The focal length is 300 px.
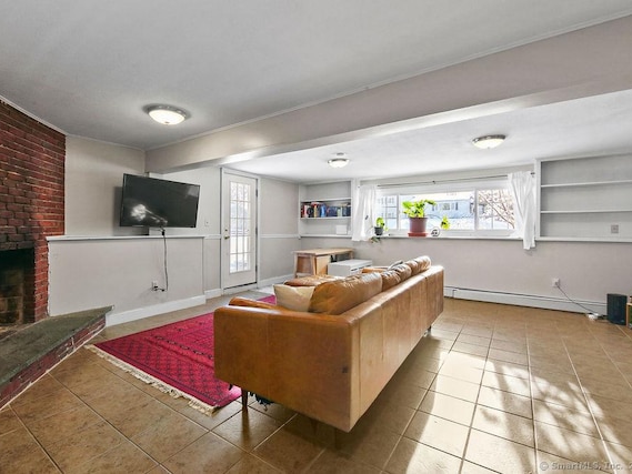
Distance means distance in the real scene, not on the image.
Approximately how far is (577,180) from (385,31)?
173 inches

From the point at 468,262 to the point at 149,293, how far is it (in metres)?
4.96

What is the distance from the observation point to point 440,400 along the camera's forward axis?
211cm

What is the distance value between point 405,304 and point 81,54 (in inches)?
108

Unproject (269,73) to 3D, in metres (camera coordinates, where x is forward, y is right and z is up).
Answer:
(2.10, -0.34, 1.15)

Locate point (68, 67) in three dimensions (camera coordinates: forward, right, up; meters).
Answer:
(1.97, -1.71, 1.17)

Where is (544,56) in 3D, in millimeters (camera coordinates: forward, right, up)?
(1782, 1300, 1034)

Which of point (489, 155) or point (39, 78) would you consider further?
point (489, 155)

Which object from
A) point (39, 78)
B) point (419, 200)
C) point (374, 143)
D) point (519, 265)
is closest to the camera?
point (39, 78)

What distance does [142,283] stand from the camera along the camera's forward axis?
3.79 meters

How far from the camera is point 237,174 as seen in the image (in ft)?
17.7

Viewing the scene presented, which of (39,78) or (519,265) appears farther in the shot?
(519,265)

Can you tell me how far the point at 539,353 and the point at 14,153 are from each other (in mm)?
5192

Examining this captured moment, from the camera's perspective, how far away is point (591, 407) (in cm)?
205

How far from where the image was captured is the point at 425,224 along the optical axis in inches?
220

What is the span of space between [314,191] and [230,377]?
5.51m

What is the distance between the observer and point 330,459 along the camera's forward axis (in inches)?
60.1

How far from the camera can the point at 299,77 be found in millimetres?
2155

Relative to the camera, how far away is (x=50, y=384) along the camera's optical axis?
7.01 feet

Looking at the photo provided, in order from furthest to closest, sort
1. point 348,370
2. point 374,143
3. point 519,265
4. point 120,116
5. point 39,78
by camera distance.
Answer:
point 519,265 → point 374,143 → point 120,116 → point 39,78 → point 348,370

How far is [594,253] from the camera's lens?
4.39 meters

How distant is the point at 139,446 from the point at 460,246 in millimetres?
5118

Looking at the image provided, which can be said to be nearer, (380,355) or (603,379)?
(380,355)
